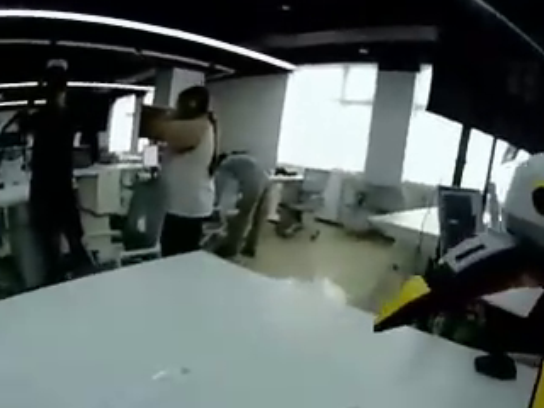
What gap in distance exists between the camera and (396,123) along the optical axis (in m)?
4.827

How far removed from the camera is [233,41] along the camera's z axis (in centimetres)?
470.3

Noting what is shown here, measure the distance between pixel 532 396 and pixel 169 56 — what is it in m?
6.500

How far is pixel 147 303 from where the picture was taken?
0.851m

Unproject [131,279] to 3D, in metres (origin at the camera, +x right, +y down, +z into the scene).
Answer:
(-0.422, 0.202, 0.995)

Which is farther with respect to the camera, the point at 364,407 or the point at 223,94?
the point at 223,94

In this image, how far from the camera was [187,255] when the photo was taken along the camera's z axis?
4.101 feet

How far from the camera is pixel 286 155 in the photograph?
584.0 cm

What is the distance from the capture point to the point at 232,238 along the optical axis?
3808mm

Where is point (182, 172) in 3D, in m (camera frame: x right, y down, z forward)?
(-0.543, -0.202, 2.143)

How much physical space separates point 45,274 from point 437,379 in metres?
2.828

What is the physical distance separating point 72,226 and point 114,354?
7.434ft

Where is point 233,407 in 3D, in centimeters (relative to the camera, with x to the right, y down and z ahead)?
(-7.2, 31.0, 49.8)

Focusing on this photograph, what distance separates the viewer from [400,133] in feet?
15.737

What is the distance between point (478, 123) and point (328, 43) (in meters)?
4.117

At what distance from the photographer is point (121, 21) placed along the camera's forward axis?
11.561 ft

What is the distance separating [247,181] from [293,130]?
2.362 meters

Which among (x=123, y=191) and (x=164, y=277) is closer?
(x=164, y=277)

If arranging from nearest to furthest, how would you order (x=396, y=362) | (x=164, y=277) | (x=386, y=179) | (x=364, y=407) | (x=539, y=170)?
1. (x=539, y=170)
2. (x=364, y=407)
3. (x=396, y=362)
4. (x=164, y=277)
5. (x=386, y=179)

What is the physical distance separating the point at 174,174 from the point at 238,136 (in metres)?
4.387

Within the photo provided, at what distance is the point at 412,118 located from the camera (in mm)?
4695

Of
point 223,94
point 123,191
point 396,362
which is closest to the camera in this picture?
point 396,362

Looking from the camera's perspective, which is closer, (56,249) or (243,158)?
(56,249)
